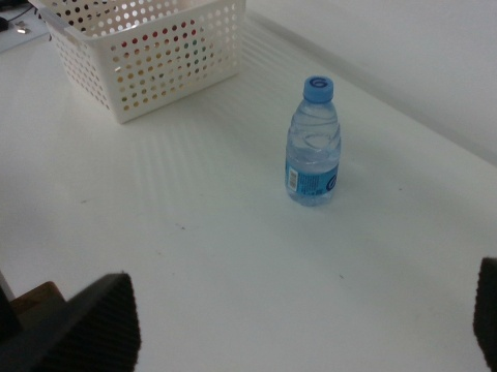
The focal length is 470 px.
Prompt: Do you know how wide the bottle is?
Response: 6.1 centimeters

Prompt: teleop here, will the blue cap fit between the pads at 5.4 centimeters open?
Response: yes

